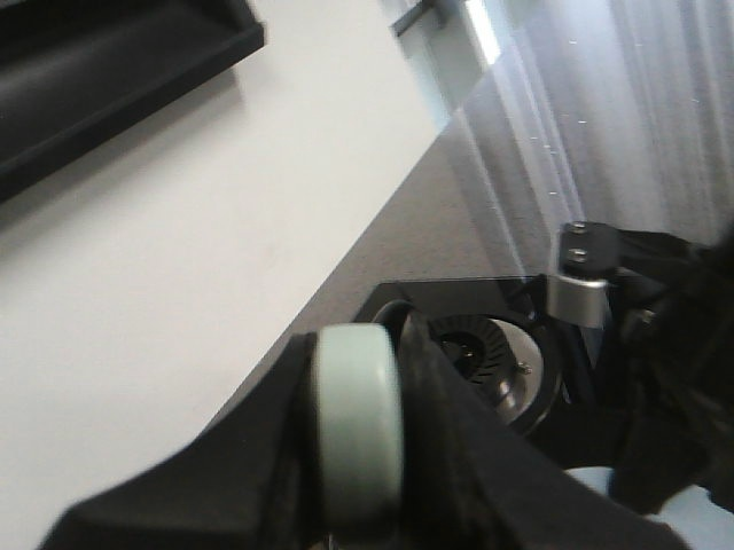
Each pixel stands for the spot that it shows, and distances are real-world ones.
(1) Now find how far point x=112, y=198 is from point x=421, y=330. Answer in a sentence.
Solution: They're about 48.3 cm apart.
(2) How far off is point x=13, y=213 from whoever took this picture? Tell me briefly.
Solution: 46.0 cm or so.
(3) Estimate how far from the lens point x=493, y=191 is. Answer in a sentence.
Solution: It's about 81.6 cm away.
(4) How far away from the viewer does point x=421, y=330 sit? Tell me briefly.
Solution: Close to 11.8 cm.
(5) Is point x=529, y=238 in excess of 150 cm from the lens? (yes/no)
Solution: No.
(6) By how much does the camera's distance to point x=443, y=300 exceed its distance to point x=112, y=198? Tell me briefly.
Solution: Estimated 11.0 cm.
